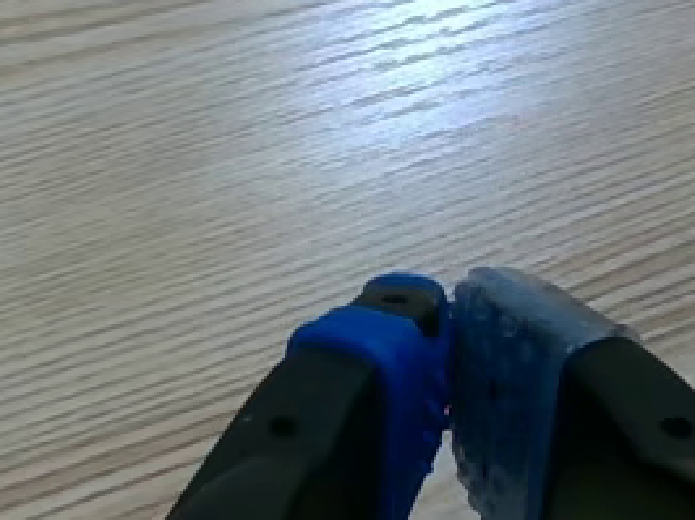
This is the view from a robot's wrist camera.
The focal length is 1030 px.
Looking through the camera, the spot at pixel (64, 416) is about 170 millimetres away.
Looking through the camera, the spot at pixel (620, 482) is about 90 millimetres away.
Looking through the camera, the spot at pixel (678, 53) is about 206 millimetres away.
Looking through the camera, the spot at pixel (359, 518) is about 101 millimetres away.
